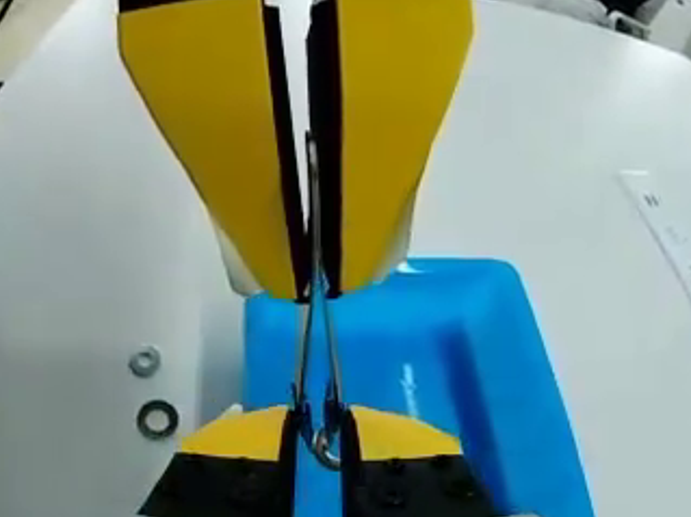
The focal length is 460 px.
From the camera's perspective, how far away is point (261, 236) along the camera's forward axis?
0.066 metres

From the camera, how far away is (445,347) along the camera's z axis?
9.00 inches

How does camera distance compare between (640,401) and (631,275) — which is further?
(631,275)

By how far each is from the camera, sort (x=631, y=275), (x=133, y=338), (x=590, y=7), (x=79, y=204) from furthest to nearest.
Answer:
(x=590, y=7), (x=631, y=275), (x=79, y=204), (x=133, y=338)

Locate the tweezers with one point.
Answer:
(315, 336)

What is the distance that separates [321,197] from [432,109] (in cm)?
2.2

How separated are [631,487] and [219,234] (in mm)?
249

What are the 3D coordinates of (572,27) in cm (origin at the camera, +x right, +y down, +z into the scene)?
(39.8, -38.4, 64.4)

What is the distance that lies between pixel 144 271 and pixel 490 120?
31.2 centimetres

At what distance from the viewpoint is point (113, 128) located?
0.302 meters

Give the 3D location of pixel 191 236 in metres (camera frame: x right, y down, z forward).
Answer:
(-0.088, -0.011, 0.252)

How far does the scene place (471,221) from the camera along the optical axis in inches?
11.66

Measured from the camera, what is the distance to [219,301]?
9.06 inches

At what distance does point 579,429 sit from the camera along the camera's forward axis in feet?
0.692

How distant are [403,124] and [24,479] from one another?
210mm

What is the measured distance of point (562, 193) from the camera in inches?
13.08

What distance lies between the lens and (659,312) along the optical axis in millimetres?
269

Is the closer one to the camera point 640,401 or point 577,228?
point 640,401
